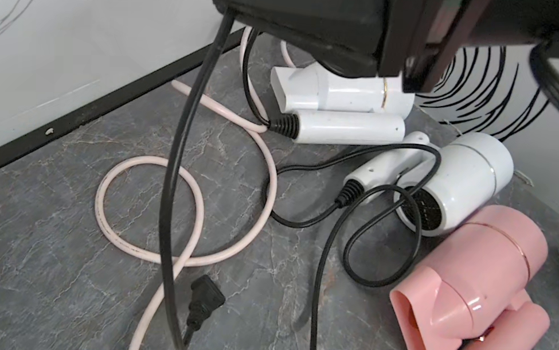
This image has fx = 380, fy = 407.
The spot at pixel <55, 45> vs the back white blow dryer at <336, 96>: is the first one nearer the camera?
Yep.
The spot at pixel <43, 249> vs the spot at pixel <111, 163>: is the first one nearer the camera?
Yep.
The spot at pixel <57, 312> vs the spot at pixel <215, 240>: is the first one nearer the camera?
Yep.
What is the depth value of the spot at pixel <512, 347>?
35.2 centimeters from the camera.
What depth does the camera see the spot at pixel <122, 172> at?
Looks like 36.0 centimeters.
